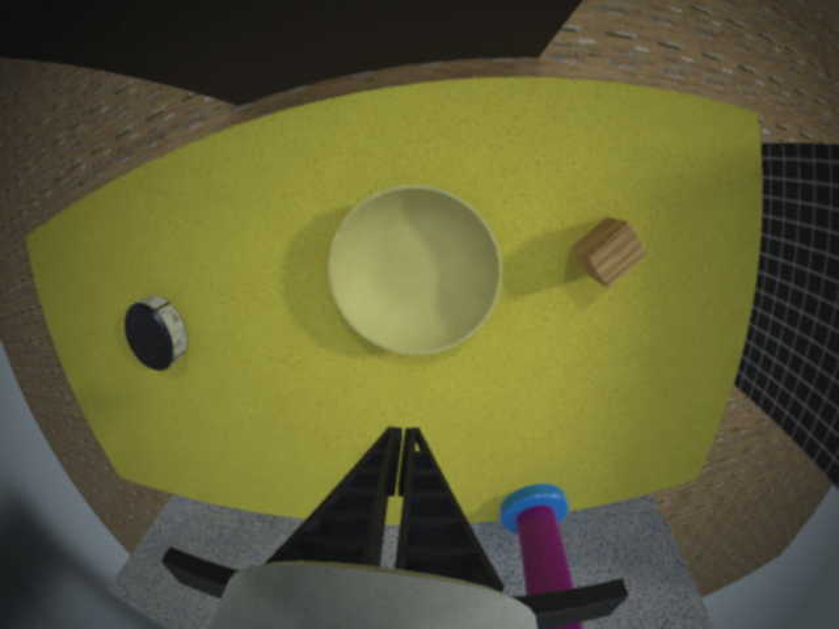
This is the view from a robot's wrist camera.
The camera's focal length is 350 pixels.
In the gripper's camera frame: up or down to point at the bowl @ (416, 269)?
up
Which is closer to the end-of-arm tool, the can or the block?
the block
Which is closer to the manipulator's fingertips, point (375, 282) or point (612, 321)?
point (375, 282)
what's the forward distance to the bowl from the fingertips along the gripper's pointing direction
188 millimeters
